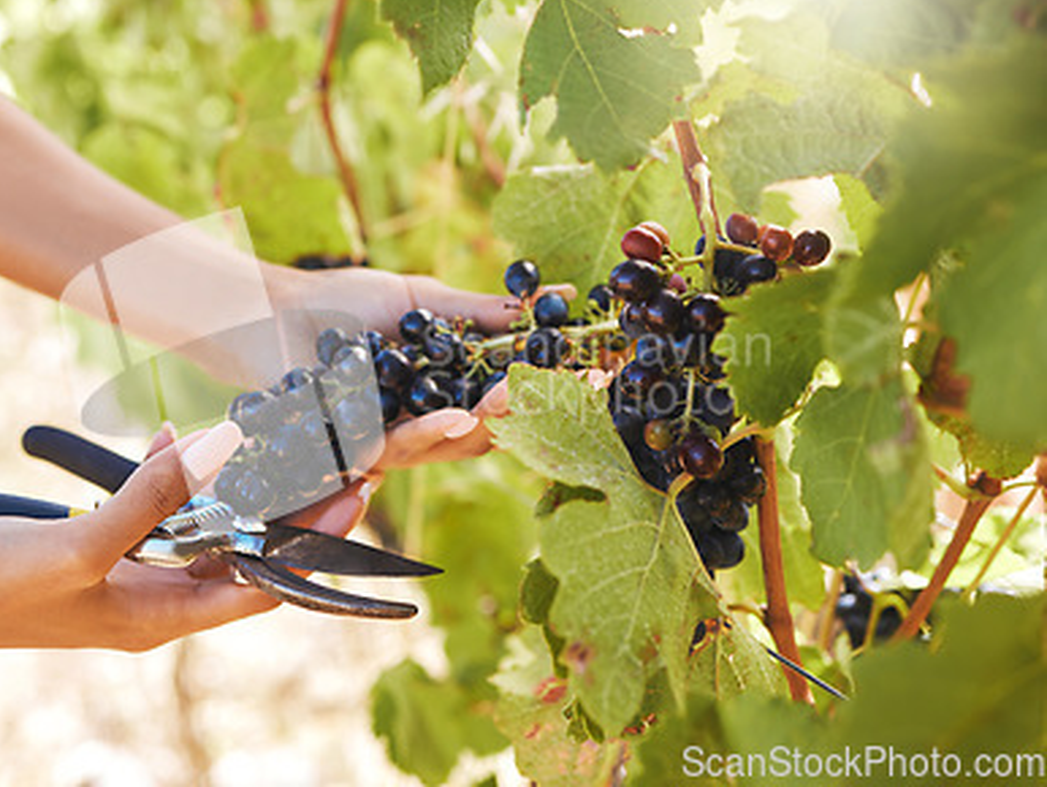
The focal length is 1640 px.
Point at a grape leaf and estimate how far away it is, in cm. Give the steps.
Position in the image: (606, 549)
Edges: (549, 373), (641, 709)
Apparent size = sqrt((641 - 549)^2 + (709 - 373)^2) = 348 px
Real size ≈ 10.0 cm
Distance = focal length * real size / apparent size = 1640 * 10.0 / 348 = 47.1 cm
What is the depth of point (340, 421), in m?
0.585
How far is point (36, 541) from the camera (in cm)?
55.9
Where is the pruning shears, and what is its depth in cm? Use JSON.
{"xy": [161, 541], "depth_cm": 57.3}
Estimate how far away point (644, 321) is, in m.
0.510
